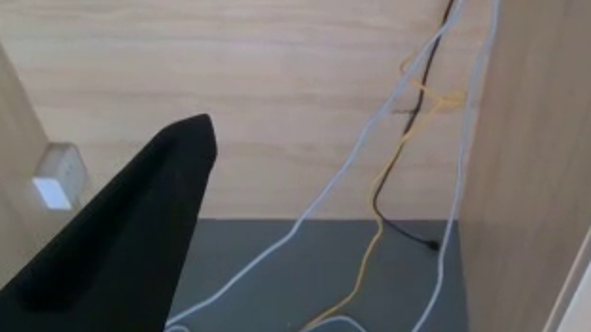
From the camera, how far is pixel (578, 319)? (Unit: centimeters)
55.5 cm.
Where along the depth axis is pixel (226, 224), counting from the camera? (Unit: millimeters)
1277 mm.
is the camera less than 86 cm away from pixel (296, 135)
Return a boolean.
False
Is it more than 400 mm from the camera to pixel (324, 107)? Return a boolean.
True
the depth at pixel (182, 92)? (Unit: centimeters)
107.2 cm.
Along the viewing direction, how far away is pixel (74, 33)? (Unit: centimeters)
101.7 cm.
